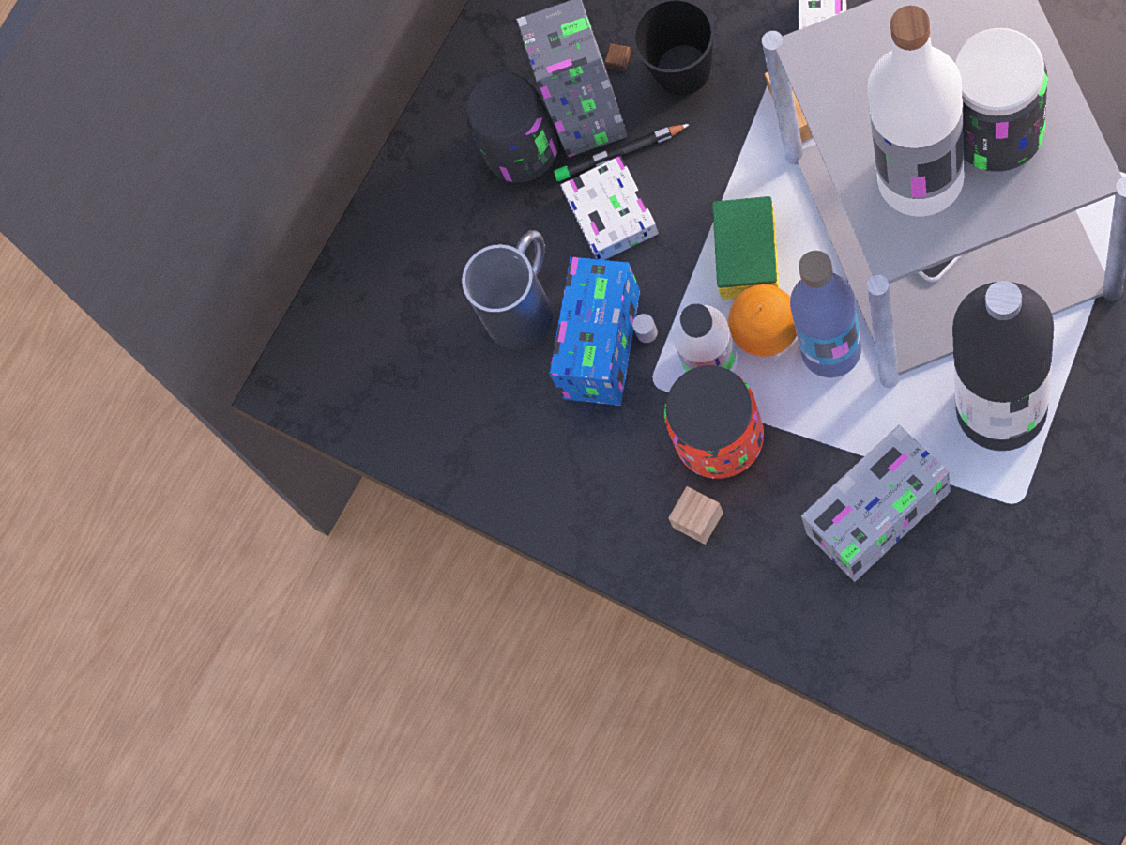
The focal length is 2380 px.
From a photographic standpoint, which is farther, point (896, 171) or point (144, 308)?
point (144, 308)

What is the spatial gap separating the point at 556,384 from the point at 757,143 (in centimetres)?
33.5

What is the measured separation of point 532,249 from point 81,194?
504mm

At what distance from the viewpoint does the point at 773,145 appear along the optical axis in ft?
7.96

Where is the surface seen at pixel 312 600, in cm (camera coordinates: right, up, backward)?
(-31.8, -22.6, -302.8)

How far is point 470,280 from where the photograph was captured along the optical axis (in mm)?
2340

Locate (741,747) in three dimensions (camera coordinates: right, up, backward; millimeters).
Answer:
(217, -394, -2880)

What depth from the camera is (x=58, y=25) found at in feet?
6.52

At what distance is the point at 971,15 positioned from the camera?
84.46 inches

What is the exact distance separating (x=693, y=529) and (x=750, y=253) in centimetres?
28.5

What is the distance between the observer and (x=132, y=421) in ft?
10.32

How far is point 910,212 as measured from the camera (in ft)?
6.86

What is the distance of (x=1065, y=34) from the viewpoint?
241.1 centimetres

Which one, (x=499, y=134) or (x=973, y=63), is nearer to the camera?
(x=973, y=63)

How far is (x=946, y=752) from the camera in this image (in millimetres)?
2218

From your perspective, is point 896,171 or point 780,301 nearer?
point 896,171

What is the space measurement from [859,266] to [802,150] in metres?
0.14
